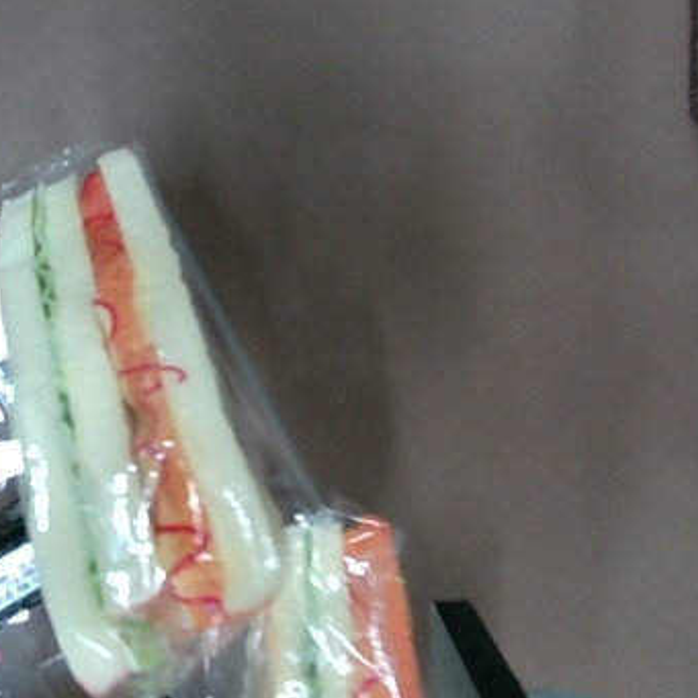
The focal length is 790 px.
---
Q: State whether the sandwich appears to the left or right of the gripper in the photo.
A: left
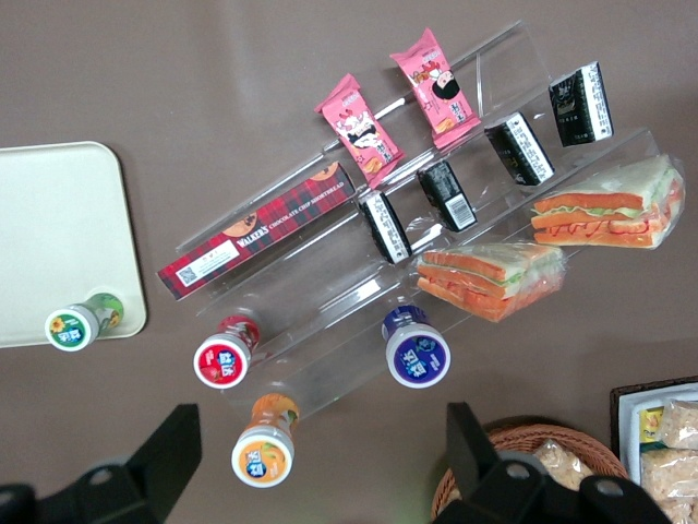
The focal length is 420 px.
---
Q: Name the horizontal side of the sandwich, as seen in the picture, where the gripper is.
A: left
